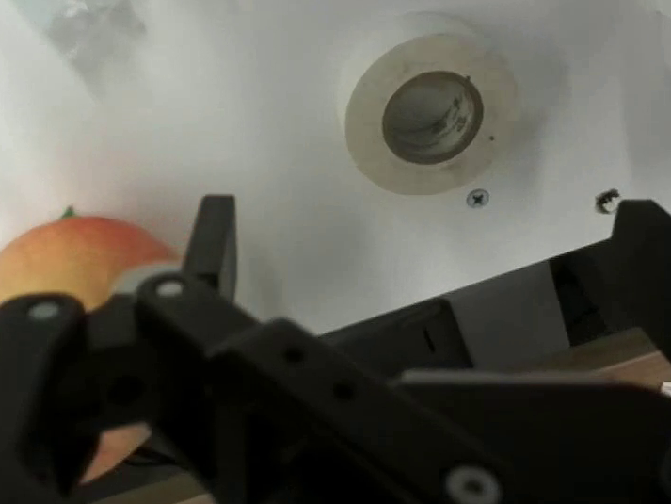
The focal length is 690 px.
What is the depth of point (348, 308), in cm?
26.9
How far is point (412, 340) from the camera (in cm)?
28.9
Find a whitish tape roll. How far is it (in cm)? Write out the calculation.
Position in the image: (427, 88)
Edges: (406, 15), (450, 189)
Span in the image = √((450 − 406)² + (189 − 15)²) = 179 px
Real span ≈ 5.8 cm
Distance = focal length × real span / span in the image = 690 × 5.8 / 179 = 22.4 cm
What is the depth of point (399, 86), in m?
0.209
